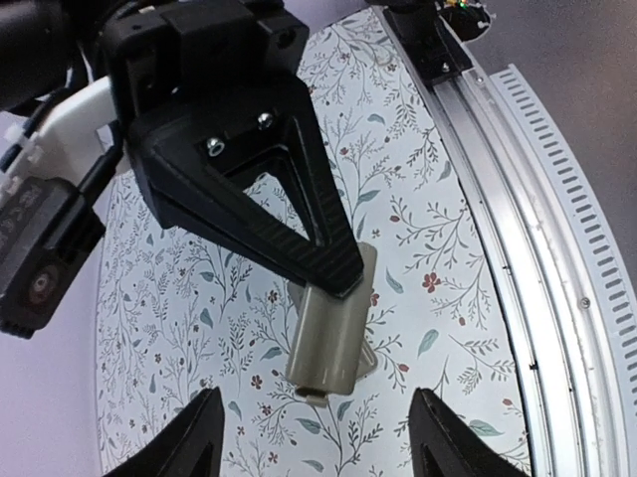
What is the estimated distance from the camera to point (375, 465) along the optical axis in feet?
0.898

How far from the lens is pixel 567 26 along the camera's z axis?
0.306 meters

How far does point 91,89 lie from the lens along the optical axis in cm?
9.1

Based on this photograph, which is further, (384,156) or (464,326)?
(384,156)

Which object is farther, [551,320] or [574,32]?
[574,32]

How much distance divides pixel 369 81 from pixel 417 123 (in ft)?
0.359

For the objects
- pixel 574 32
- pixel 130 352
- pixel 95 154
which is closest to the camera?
pixel 95 154

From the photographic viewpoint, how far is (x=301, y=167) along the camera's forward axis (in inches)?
4.82

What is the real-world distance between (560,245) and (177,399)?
508 mm

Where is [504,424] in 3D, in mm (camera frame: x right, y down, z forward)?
(165, 168, 233)

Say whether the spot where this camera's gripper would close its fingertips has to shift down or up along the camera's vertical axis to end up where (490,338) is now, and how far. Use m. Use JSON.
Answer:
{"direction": "down", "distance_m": 0.042}

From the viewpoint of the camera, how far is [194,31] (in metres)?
0.084

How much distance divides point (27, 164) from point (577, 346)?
37.2cm

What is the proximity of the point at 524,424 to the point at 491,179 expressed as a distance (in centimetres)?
23.9

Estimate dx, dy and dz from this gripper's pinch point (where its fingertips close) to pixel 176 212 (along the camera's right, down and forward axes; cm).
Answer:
(-5.3, -6.1, 2.8)

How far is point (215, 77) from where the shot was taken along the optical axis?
104 mm

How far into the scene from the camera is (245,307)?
41.3 centimetres

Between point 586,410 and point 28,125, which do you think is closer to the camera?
point 28,125

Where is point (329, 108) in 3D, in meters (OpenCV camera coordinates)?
(0.020, -0.175, 0.455)

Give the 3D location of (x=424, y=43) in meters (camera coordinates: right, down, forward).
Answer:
(0.146, -0.255, 0.391)

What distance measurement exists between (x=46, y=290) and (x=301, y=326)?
9.0 cm

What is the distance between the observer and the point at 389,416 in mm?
287

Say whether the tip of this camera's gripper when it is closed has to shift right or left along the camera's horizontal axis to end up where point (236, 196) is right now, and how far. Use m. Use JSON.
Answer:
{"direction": "left", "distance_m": 0.025}

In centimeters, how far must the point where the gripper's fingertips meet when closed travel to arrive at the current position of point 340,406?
25.3

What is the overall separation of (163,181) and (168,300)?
0.445m

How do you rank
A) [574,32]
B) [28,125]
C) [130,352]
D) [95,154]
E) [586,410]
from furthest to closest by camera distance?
[130,352], [574,32], [586,410], [95,154], [28,125]

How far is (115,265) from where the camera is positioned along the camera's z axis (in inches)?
24.05
